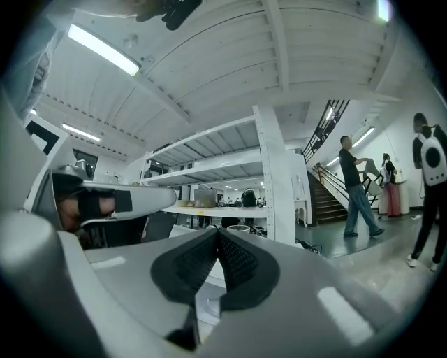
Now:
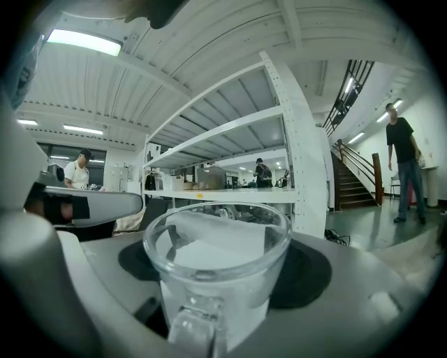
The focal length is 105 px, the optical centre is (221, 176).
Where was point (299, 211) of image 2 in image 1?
[269, 223]
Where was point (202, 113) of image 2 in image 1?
[203, 144]
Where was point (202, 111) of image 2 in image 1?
[202, 143]
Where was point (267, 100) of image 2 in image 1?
[254, 140]
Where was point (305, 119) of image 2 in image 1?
[281, 157]
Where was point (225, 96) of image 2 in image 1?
[223, 135]
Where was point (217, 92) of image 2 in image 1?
[217, 133]
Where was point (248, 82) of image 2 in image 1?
[241, 128]
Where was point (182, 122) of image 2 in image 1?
[184, 149]
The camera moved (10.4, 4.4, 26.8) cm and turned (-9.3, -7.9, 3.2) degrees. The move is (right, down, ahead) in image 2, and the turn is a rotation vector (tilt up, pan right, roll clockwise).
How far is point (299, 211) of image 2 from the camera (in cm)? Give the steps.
In image 1: (269, 223)
Lens distortion: too large to triangulate
Depth by eye ≈ 37.1 cm
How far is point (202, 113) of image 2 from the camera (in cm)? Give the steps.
In image 1: (203, 144)
Lens distortion: too large to triangulate
Depth by eye ≈ 102.8 cm
